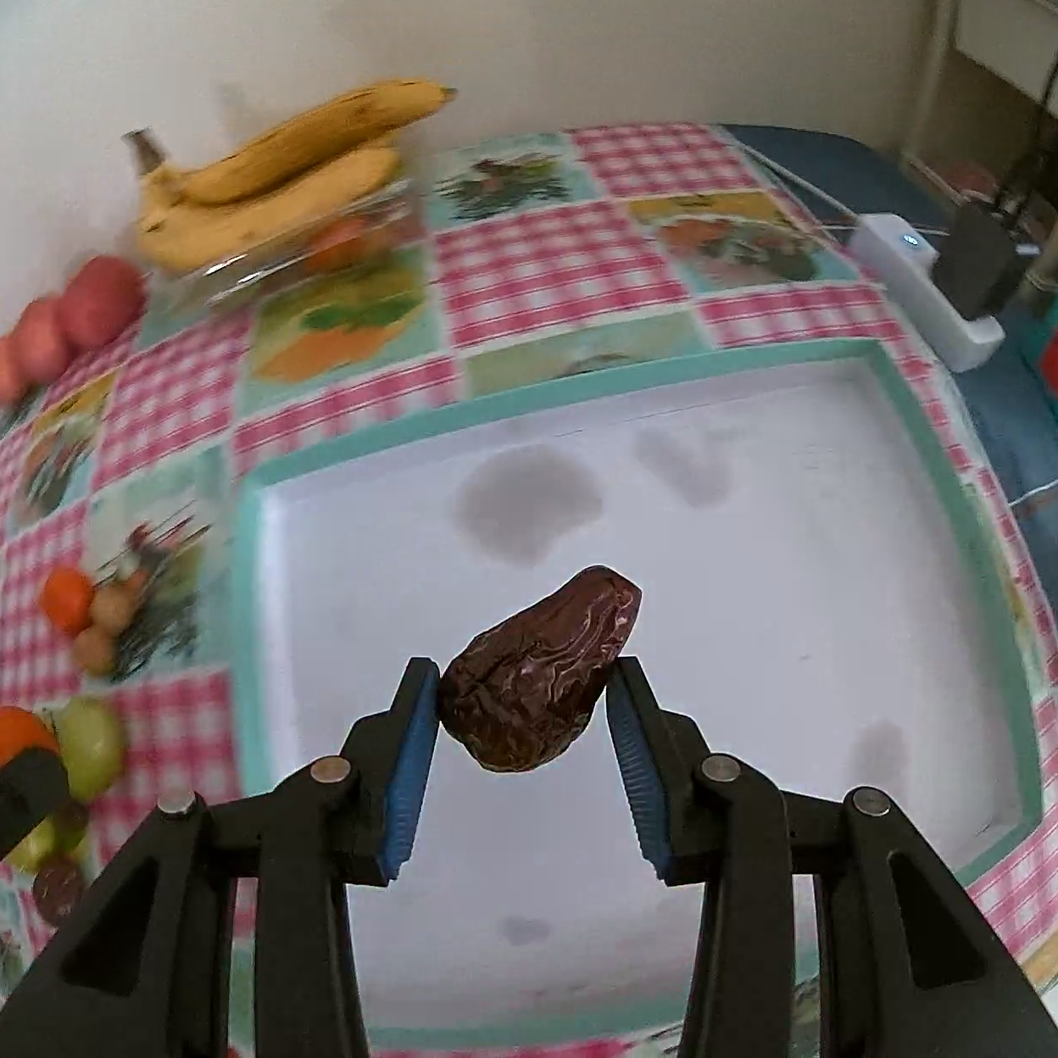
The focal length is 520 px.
depth from camera, the date vs the tray located at (832, 549): closer
direction to move the tray located at (832, 549) to reach the date, left or right: left
